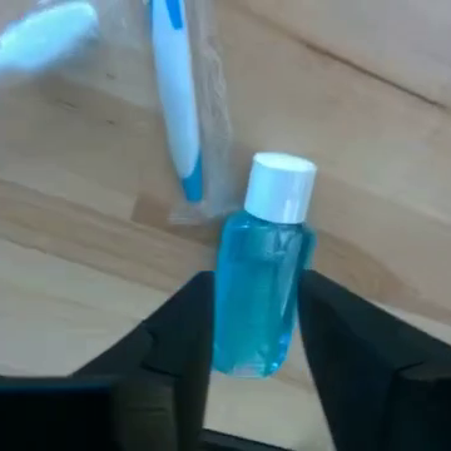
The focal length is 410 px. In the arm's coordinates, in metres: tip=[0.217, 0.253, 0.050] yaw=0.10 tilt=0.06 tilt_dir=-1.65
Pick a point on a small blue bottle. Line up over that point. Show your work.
Small blue bottle: pixel (267, 246)
Spot straight below the gripper: (256, 237)
Gap right in the image ≈ 0.004 m
Gap up in the image ≈ -0.003 m
Image right, in the arm's axes = (cos(yaw), sin(yaw)) = (cos(0.10), sin(0.10)) = (0.995, 0.100)
Image up, in the arm's axes = (-sin(yaw), cos(yaw)) = (-0.100, 0.995)
Move = gap right * image right + gap up * image up = 0.004 * (0.995, 0.100) + (-0.003) * (-0.100, 0.995) = (0.004, -0.003) m
New position = tip + move = (0.217, 0.253) + (0.004, -0.003) = (0.221, 0.250) m
Length of the move = sqrt(0.004^2 + (-0.003)^2) = 0.005 m
Lined up before the move (within 0.02 m)? 0.005 < 0.02, so yes
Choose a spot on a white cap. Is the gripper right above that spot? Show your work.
White cap: pixel (283, 173)
Spot straight below the gripper: (256, 237)
Gap right in the image ≈ 0.008 m
Gap up in the image ≈ 0.021 m
Image right, in the arm's axes = (cos(yaw), sin(yaw)) = (cos(0.10), sin(0.10)) = (0.995, 0.100)
Image up, in the arm's axes = (-sin(yaw), cos(yaw)) = (-0.100, 0.995)
Move = gap right * image right + gap up * image up = 0.008 * (0.995, 0.100) + 0.021 * (-0.100, 0.995) = (0.006, 0.022) m
New position = tip + move = (0.217, 0.253) + (0.006, 0.022) = (0.223, 0.275) m
Length of the move = sqrt(0.006^2 + 0.022^2) = 0.023 m
Lined up (within 0.02 m)? 0.023 >= 0.02, so no
